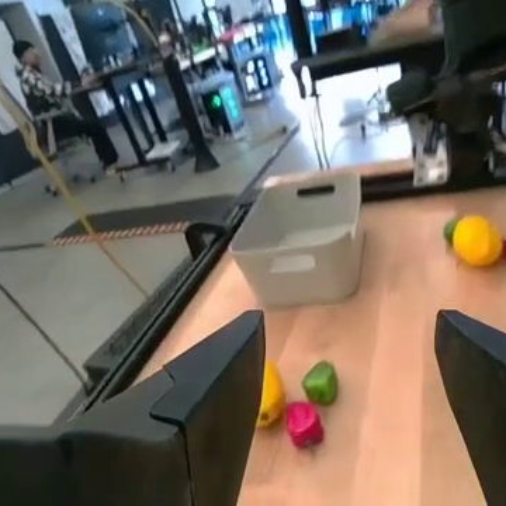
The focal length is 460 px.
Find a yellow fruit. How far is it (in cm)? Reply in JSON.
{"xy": [477, 243], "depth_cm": 49.6}
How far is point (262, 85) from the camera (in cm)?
493.0
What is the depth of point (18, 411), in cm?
188.6
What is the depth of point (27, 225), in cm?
416.4
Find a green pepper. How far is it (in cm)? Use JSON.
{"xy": [321, 380], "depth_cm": 39.1}
